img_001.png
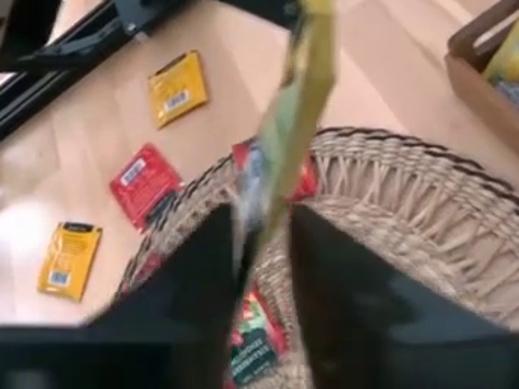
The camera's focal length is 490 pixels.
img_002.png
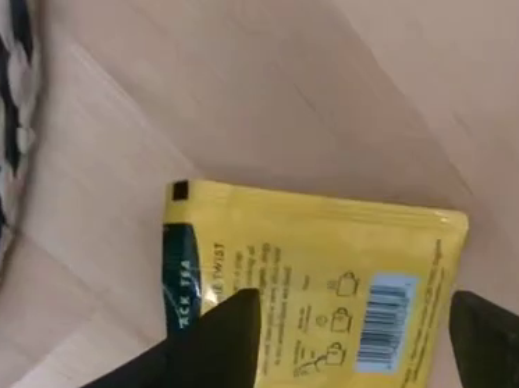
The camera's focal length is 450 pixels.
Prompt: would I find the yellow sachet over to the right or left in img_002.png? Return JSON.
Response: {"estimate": "right"}

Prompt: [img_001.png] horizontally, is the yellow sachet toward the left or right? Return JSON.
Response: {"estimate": "left"}

